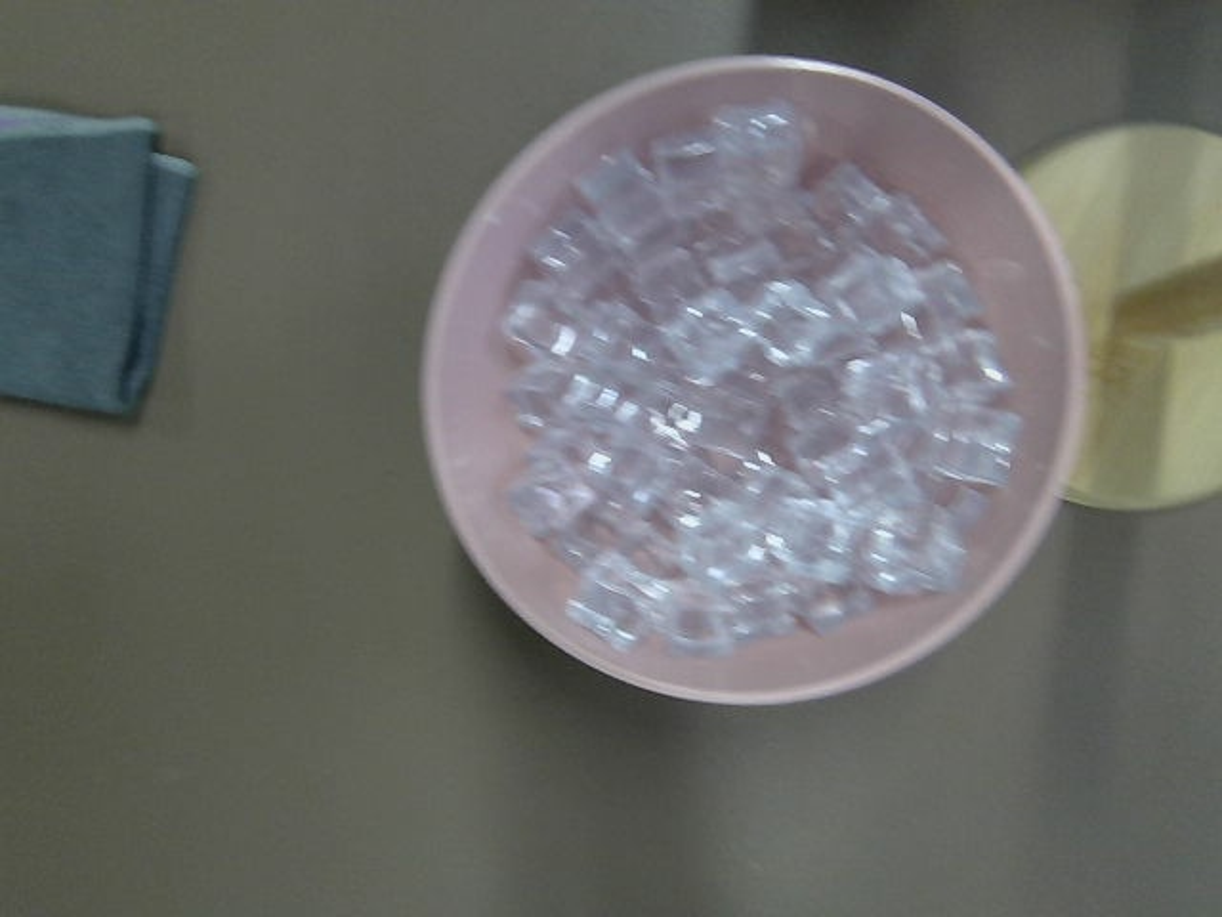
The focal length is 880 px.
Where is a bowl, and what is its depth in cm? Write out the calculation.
Location: (871, 123)
Opposite edges: (422, 381), (1083, 381)
Size in pixels = 1083 − 422 = 661 px
Real size ≈ 21.6 cm
Depth = focal length × real size ÷ size in pixels = 880 × 21.6 ÷ 661 = 28.8 cm
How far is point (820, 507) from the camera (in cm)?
31.0
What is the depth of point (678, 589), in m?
0.30
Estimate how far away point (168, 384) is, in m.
0.39
